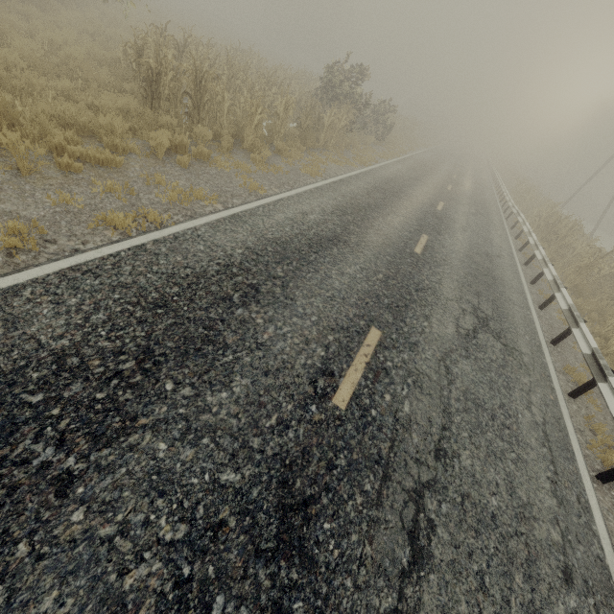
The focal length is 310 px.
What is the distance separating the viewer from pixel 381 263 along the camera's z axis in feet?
22.4

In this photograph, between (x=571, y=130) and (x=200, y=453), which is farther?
(x=571, y=130)

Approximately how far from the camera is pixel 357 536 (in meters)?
2.63

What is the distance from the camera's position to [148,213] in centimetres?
536

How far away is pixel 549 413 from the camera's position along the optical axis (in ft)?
17.1

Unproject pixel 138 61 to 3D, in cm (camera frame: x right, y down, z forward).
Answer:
(-483, -704, 881)

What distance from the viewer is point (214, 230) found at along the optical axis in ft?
17.8

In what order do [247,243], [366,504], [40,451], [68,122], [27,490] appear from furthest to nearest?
[68,122] → [247,243] → [366,504] → [40,451] → [27,490]

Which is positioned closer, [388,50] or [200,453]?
[200,453]

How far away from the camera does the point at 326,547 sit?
8.14 ft

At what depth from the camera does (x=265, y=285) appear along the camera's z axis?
15.4 feet

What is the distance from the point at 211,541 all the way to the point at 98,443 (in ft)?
3.79

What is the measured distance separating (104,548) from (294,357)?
2.36 metres

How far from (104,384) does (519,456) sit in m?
5.09

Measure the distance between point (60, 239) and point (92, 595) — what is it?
4056mm

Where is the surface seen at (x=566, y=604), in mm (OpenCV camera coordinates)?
(2500, 2869, 2957)

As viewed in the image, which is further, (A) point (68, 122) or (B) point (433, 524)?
(A) point (68, 122)

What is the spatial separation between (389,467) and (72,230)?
203 inches

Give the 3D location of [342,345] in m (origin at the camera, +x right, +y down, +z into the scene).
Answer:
(0.51, 0.55, 4.33)

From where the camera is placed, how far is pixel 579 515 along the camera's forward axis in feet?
12.7

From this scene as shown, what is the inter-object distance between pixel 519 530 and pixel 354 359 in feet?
8.31

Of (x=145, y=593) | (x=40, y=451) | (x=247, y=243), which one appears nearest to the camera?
(x=145, y=593)

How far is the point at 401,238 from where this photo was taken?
334 inches
